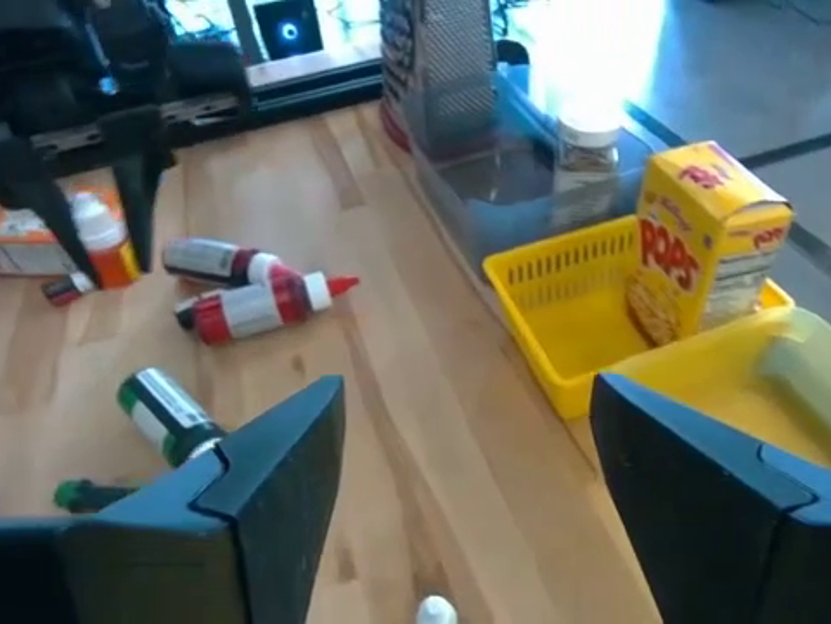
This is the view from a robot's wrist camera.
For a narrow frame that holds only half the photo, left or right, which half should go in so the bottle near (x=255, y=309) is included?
Left
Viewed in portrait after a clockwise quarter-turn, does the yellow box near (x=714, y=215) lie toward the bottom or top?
Bottom
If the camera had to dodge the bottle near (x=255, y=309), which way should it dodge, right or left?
Right
